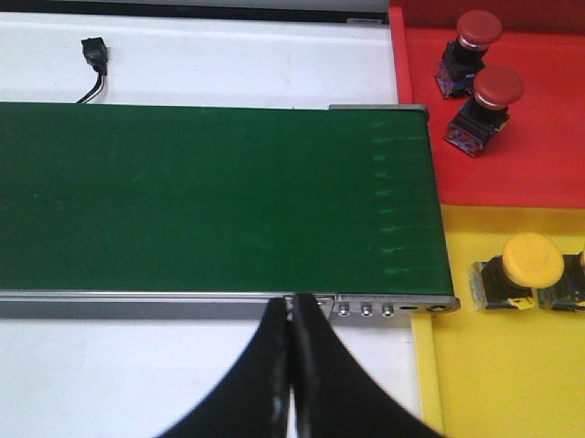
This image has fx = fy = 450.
The yellow tray @ 503,371: how do the jaws need to move on all three axes to get there? -> Right: 15.0cm, then down: 15.5cm, then forward: 16.9cm.
Is the separation between the smooth red tray @ 531,166 and the tool tip below 30cm? -> No.
Current distance from fingertips to the glossy green conveyor belt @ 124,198? -> About 23.3cm.
